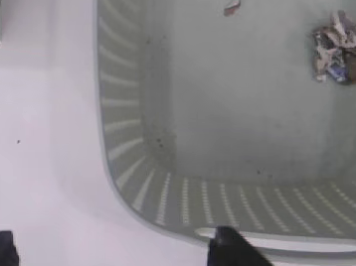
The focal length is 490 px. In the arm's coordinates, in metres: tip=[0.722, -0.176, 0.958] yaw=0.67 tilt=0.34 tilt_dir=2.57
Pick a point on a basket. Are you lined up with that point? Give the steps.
Basket: pixel (123, 170)
Where the gripper would land: (129, 177)
Offset right in the image ≈ -0.002 m
Offset up in the image ≈ 0.002 m
Image right, in the arm's axes = (cos(yaw), sin(yaw)) = (cos(0.67), sin(0.67)) = (0.784, 0.621)
Image up, in the arm's axes = (-sin(yaw), cos(yaw)) = (-0.621, 0.784)
Move = offset right × image right + offset up × image up = -0.002 × (0.784, 0.621) + 0.002 × (-0.621, 0.784) = (-0.003, 0.000) m
Target = tip + move = (0.722, -0.176) + (-0.003, 0.000) = (0.719, -0.176) m
Distance to move = √((-0.003)² + 0.000²) = 0.003 m
Lined up (within 0.02 m)? 0.003 < 0.02, so yes
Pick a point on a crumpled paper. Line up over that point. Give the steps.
Crumpled paper: pixel (340, 49)
Where the gripper would land: (129, 177)
Offset right in the image ≈ 0.105 m
Offset up in the image ≈ 0.057 m
Image right, in the arm's axes = (cos(yaw), sin(yaw)) = (cos(0.67), sin(0.67)) = (0.784, 0.621)
Image up, in the arm's axes = (-sin(yaw), cos(yaw)) = (-0.621, 0.784)
Move = offset right × image right + offset up × image up = 0.105 × (0.784, 0.621) + 0.057 × (-0.621, 0.784) = (0.047, 0.110) m
Target = tip + move = (0.722, -0.176) + (0.047, 0.110) = (0.769, -0.066) m
Distance to move = √(0.047² + 0.110²) = 0.120 m
Lined up already (within 0.02 m)? 0.120 ≥ 0.02, so no
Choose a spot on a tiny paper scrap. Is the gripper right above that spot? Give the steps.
Tiny paper scrap: pixel (233, 5)
Where the gripper would land: (129, 177)
Offset right in the image ≈ 0.054 m
Offset up in the image ≈ 0.085 m
Image right, in the arm's axes = (cos(yaw), sin(yaw)) = (cos(0.67), sin(0.67)) = (0.784, 0.621)
Image up, in the arm's axes = (-sin(yaw), cos(yaw)) = (-0.621, 0.784)
Move = offset right × image right + offset up × image up = 0.054 × (0.784, 0.621) + 0.085 × (-0.621, 0.784) = (-0.010, 0.100) m
Target = tip + move = (0.722, -0.176) + (-0.010, 0.100) = (0.712, -0.076) m
Distance to move = √((-0.010)² + 0.100²) = 0.100 m
Lined up (within 0.02 m)? 0.100 ≥ 0.02, so no
